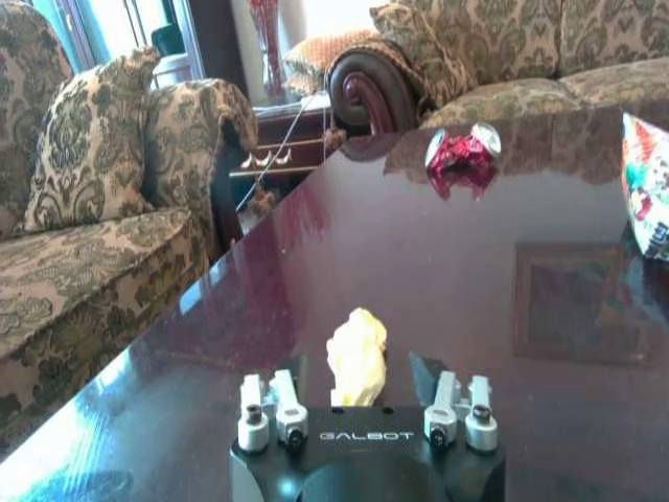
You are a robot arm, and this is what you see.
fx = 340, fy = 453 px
Depth to the point at (109, 440), please.
[A] 35.6 centimetres
[B] 21.8 centimetres
[B] 21.8 centimetres
Does the camera see the point at (73, 188) at a greater distance than the yellow wrapper @ (359, 355)?
[A] Yes
[B] No
[A] Yes
What's the z-distance of the point at (343, 305) from the camera?
[A] 28.9 centimetres
[B] 57.9 centimetres
[A] 28.9 centimetres
Which is at less depth: the point at (507, 416) or the point at (507, 89)?
[A] the point at (507, 89)
[B] the point at (507, 416)
[B] the point at (507, 416)
The point at (193, 452) — depth?
[A] 19.8 centimetres
[B] 13.9 centimetres
[A] 19.8 centimetres
So how far away from us is the point at (441, 75) in this picture?
[A] 73.1 centimetres
[B] 125.1 centimetres
[C] 366.9 centimetres
[D] 214.3 centimetres
[B] 125.1 centimetres
Find the distance between the point at (507, 89) and the yellow wrapper @ (359, 355).
[A] 131.7 centimetres
[B] 62.3 centimetres
[A] 131.7 centimetres
Next, the distance between the point at (109, 440) and the point at (507, 416).
[A] 24.5 centimetres
[B] 37.0 centimetres
[A] 24.5 centimetres
